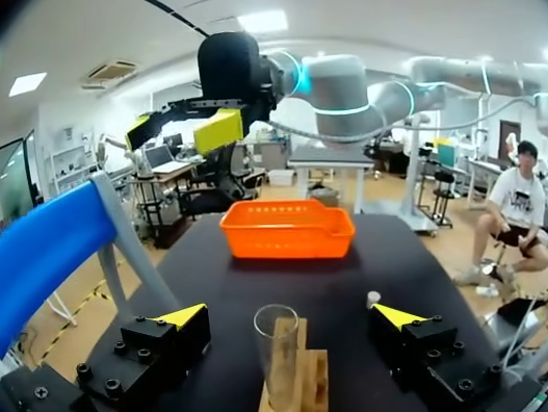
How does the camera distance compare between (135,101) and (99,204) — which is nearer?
(99,204)

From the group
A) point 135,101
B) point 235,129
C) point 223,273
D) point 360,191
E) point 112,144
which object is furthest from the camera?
point 135,101

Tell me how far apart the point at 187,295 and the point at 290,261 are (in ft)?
0.76

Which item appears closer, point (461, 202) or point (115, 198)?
point (115, 198)

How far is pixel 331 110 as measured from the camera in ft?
1.10

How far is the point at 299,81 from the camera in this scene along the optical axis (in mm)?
325

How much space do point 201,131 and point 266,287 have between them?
33.3cm

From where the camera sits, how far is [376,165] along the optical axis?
4.62m

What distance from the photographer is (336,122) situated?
0.34 m

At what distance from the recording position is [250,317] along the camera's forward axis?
33.2 cm

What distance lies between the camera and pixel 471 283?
3.862 ft

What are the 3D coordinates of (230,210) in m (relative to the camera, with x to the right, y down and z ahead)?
(-0.108, 0.011, 0.542)

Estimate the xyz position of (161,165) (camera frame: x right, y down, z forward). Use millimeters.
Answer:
(-1165, -435, 2063)

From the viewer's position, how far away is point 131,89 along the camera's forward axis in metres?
3.94

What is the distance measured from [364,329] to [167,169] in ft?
6.88

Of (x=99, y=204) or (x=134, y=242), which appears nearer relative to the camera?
(x=99, y=204)

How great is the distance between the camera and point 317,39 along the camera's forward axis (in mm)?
2777

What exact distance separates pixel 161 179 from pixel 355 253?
1725 mm

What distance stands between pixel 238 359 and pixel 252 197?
195.6 centimetres

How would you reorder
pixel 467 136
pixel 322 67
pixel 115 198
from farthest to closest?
pixel 467 136, pixel 322 67, pixel 115 198

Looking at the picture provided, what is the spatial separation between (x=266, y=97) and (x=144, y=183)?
74.53 inches

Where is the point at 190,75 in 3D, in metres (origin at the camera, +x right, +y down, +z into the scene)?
(-1.969, -3.095, 4.267)

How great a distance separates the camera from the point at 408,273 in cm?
39.8
